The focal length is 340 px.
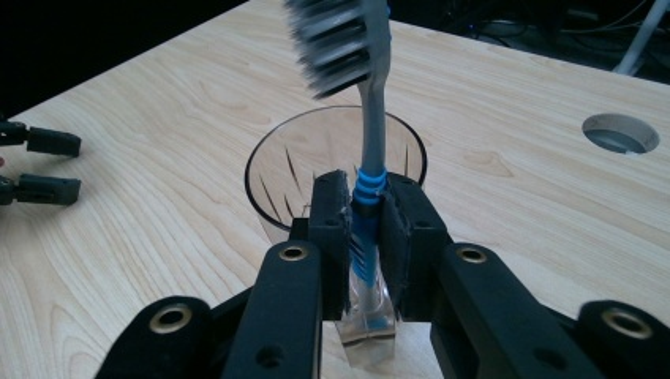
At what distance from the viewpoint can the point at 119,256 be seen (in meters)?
0.255

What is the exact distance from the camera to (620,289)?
0.627ft

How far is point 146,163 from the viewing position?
324 millimetres

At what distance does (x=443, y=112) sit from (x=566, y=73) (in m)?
0.133

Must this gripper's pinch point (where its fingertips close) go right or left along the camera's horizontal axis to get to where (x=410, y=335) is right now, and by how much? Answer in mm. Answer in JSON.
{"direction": "right", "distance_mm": 34}

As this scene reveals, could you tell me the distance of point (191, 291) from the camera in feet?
0.745

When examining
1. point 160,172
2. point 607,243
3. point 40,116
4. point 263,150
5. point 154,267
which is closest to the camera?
point 263,150

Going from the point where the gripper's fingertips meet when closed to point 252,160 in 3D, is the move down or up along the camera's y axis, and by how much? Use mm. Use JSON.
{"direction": "up", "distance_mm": 22}

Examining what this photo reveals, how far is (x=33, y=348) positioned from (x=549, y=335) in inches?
11.31

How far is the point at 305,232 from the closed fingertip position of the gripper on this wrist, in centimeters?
2.9

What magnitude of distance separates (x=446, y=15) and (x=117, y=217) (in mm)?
1662

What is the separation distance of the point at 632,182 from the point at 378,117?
24.8 cm

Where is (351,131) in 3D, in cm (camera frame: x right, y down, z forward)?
(0.9, -3.0, 17.5)

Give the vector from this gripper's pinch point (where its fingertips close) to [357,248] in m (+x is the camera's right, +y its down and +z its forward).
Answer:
(-0.001, 0.010, -0.006)

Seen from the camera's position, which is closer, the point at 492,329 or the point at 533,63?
the point at 492,329

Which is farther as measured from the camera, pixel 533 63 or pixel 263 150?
pixel 533 63

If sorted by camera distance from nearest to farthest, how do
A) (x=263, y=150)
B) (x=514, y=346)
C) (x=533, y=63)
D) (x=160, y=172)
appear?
(x=514, y=346) < (x=263, y=150) < (x=160, y=172) < (x=533, y=63)

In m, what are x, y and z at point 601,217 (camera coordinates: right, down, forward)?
(0.175, 0.017, 0.223)

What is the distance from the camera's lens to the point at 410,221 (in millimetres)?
79

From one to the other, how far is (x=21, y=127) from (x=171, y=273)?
8.82 inches

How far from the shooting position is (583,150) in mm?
262

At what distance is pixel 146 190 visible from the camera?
0.300 meters

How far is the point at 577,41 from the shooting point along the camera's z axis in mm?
1556

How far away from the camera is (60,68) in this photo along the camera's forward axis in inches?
26.20

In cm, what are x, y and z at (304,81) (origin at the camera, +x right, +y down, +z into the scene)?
(-3.3, -12.2, 38.1)

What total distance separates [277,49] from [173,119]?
0.164 meters
